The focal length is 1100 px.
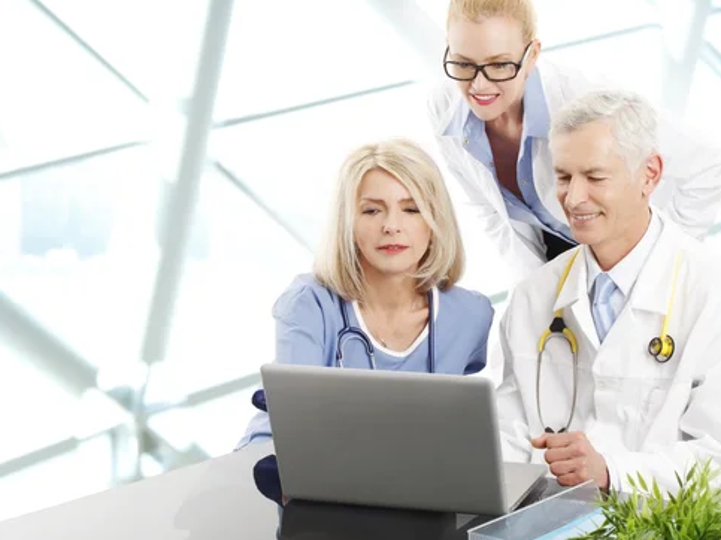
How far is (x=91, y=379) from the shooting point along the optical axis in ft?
12.5

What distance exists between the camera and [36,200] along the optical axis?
3.64m

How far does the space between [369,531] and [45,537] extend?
432 mm

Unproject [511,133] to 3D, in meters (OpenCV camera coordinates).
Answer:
(0.38, -0.34, 2.76)

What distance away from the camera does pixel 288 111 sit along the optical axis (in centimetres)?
415

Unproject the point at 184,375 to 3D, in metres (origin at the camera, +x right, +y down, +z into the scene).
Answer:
(-0.65, 0.39, 4.07)

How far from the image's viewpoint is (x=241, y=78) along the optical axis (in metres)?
4.04

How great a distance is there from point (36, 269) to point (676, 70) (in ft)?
9.23

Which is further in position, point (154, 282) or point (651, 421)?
point (154, 282)

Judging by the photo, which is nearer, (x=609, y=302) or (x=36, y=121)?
(x=609, y=302)

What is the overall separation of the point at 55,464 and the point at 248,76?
5.01 ft

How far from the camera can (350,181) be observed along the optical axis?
2332mm

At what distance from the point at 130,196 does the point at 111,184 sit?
0.28ft

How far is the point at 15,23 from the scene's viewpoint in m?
3.53

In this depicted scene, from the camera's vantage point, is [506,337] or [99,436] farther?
[99,436]

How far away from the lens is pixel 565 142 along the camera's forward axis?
2.25m

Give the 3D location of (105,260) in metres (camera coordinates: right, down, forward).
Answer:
(-0.88, -0.03, 3.82)

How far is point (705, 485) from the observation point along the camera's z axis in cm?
111

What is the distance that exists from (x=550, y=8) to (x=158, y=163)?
1.80m

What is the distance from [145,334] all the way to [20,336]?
47 centimetres

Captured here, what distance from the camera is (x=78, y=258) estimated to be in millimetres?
3748
